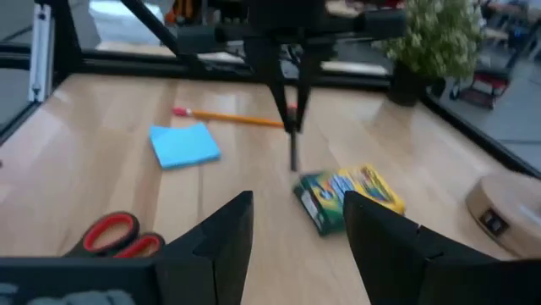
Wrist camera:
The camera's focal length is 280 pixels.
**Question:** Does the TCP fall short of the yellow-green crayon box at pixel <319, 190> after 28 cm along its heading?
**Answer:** No.

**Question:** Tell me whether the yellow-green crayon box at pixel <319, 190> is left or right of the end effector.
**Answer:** Right.

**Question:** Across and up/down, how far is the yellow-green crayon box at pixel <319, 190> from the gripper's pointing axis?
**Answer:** Right: 4.2 cm, down: 8.8 cm.

